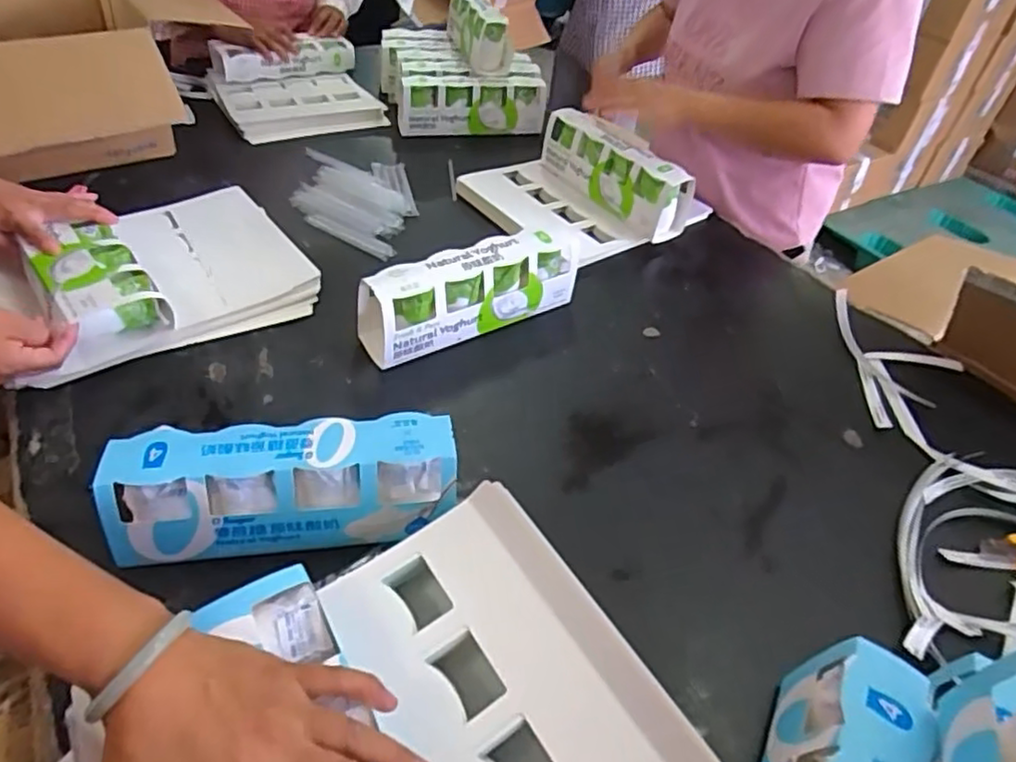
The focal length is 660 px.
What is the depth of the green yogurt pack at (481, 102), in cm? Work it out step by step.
Edge pixels: (396, 106), (546, 106)
Real size ~ 28.7 cm
Size in the image = 546 - 396 = 150 px
Distance = focal length * real size / size in the image = 660 * 28.7 / 150 = 126.3 cm
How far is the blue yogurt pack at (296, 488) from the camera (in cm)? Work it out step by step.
Edge pixels: (93, 500), (457, 465)
Real size ~ 30.5 cm
Size in the image = sqrt((457 - 93)**2 + (500 - 465)**2) = 366 px
Distance = focal length * real size / size in the image = 660 * 30.5 / 366 = 55.0 cm
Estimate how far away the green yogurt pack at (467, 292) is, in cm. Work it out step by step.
Edge pixels: (356, 331), (578, 252)
Real size ~ 28.1 cm
Size in the image = sqrt((578 - 356)**2 + (331 - 252)**2) = 236 px
Distance = focal length * real size / size in the image = 660 * 28.1 / 236 = 78.6 cm
